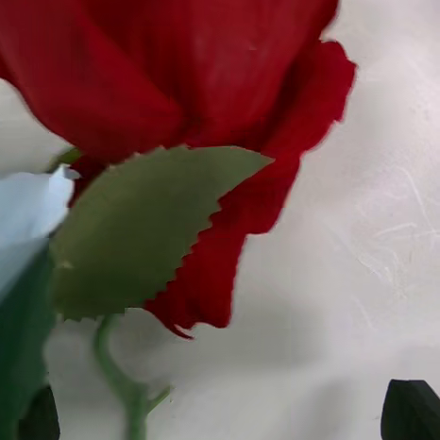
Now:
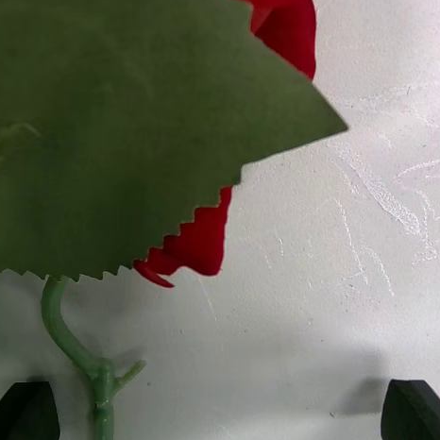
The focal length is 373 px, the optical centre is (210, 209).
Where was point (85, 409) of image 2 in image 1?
[123, 427]
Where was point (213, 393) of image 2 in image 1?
[228, 413]
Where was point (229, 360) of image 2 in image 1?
[241, 385]
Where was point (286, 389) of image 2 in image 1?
[288, 410]
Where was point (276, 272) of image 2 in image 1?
[277, 314]
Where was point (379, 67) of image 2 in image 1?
[353, 157]
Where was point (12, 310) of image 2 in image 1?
[67, 345]
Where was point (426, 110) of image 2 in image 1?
[391, 188]
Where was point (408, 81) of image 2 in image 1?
[376, 166]
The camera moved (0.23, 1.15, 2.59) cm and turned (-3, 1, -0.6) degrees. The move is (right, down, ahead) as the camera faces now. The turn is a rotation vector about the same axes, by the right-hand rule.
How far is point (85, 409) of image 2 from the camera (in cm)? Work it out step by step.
Match in image 1: (123, 427)
Lens distortion: small
Without the rotation = (123, 427) rotated by (3, -1, 0.6) degrees = (117, 401)
Disparity in x = 117 - 85 = 32 px
Pixels from centre = 117 - 210 = -93 px
Depth = (focal length · move right - pixels from centre · move ahead) / disparity = (373 · 0.23 - (-93) · 2.59) / 32 = (85.79 - (-240.87)) / 32 = 326.66 / 32 = 10.2 cm
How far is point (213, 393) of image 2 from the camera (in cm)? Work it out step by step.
Match in image 1: (228, 413)
Lens distortion: small
Without the rotation = (228, 413) rotated by (3, -1, 0.6) degrees = (219, 388)
Disparity in x = 219 - 213 = 6 px, too small to triangulate
Depth ≈ 10.3 cm
